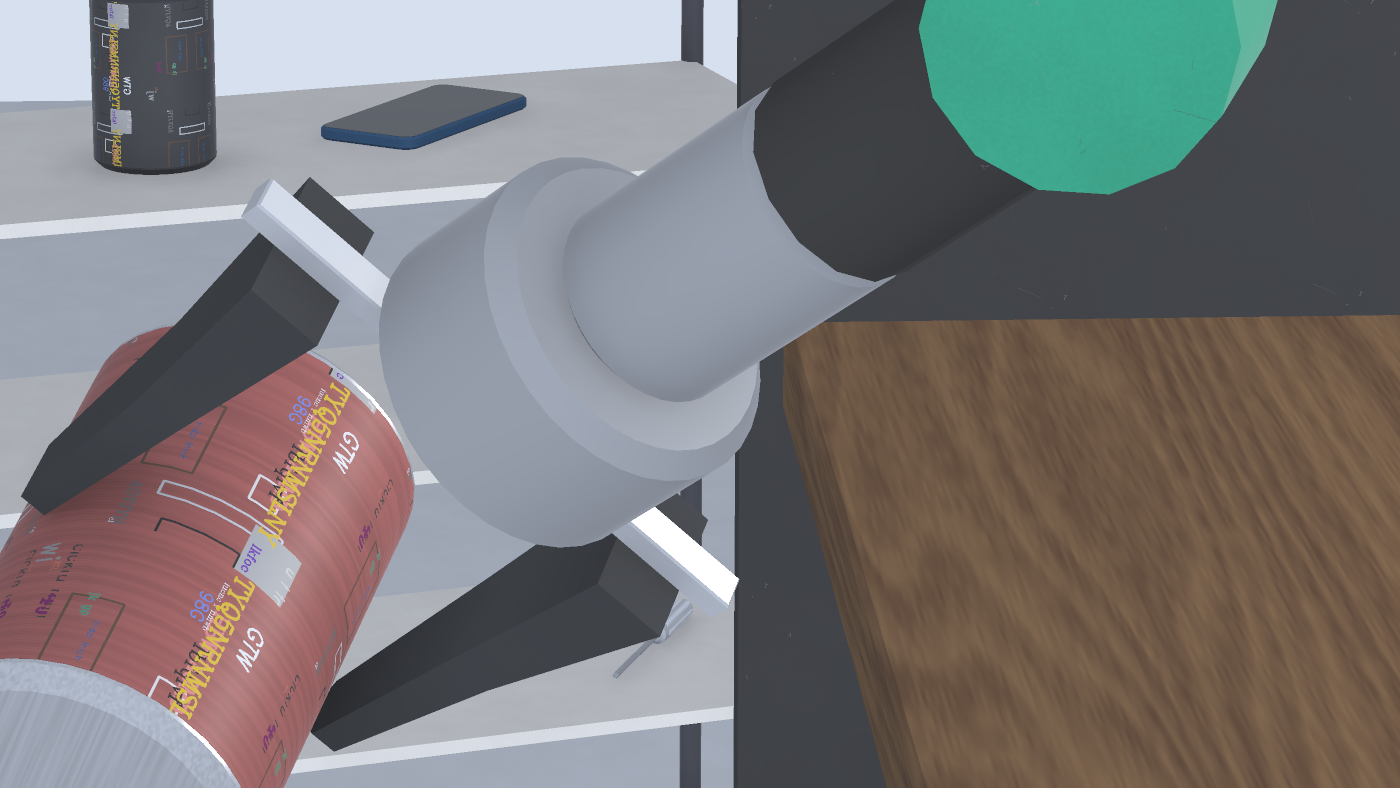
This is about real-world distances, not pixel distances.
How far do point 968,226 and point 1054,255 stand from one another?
0.788 m

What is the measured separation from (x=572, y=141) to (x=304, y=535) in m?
2.128

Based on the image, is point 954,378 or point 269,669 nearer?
point 269,669

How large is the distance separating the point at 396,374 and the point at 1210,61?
190 mm

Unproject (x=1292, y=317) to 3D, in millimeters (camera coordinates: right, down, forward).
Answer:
(189, -24, 1655)

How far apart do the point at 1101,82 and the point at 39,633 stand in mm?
274

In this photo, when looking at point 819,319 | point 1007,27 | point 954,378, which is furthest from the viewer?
point 954,378

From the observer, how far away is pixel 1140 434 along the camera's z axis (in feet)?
5.002

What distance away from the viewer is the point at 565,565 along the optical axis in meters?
1.033

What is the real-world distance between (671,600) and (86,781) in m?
0.124

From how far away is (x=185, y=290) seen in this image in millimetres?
4933

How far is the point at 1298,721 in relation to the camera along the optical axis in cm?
128.0

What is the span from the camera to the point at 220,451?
1.067 m

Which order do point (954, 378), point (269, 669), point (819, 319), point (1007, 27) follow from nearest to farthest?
1. point (1007, 27)
2. point (819, 319)
3. point (269, 669)
4. point (954, 378)

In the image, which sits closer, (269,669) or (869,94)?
(869,94)

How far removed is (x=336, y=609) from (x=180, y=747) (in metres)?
0.061

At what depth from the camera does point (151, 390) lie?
1.018 metres

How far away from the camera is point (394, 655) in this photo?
3.532 feet

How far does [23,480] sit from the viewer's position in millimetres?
3088

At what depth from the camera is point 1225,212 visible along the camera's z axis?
170.8cm

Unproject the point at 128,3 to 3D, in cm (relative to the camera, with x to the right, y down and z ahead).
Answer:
(-33.8, -23.1, 306.6)

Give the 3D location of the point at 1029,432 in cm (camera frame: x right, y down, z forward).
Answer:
(9.7, 1.1, 152.6)
